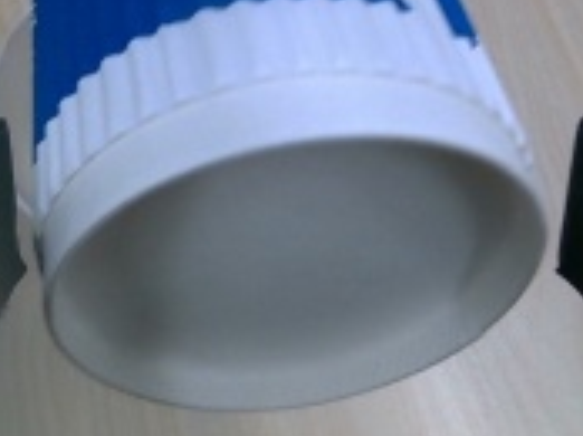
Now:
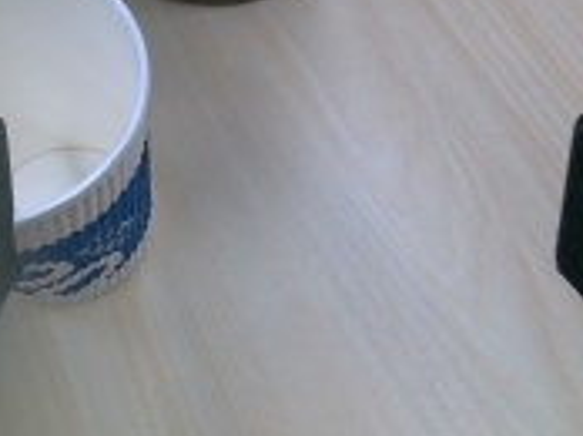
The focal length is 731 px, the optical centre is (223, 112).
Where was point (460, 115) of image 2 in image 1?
[552, 126]
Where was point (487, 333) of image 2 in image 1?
[538, 343]
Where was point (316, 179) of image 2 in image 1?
hidden
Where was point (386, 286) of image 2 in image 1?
hidden
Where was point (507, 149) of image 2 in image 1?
out of view
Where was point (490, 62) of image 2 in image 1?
out of view
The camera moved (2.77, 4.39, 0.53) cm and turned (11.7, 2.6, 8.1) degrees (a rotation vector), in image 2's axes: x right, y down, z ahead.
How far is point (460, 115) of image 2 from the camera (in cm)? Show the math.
Match in image 1: (552, 126)
Lens distortion: small
Corrected for the turn = (552, 126) rotated by (-11.7, -2.6, -8.1) degrees = (528, 231)
Parallax in y = 231 - 115 = 116 px
Pixels from centre = 231 - 112 = 119 px
Depth = (focal length * move down - pixels from centre * move ahead) / parallax = (731 * 4.39 - 119 * 0.53) / 116 = (3209.09 - 63.07) / 116 = 3146.02 / 116 = 27.1 cm
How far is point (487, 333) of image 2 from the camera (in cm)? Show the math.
Match in image 1: (538, 343)
Lens distortion: small
Corrected for the turn = (538, 343) rotated by (-11.7, -2.6, -8.1) degrees = (566, 464)
Parallax in y = 464 - 333 = 131 px
Pixels from centre = 464 - 112 = 352 px
Depth = (focal length * move down - pixels from centre * move ahead) / parallax = (731 * 4.39 - 352 * 0.53) / 131 = (3209.09 - 186.56) / 131 = 3022.53 / 131 = 23.1 cm
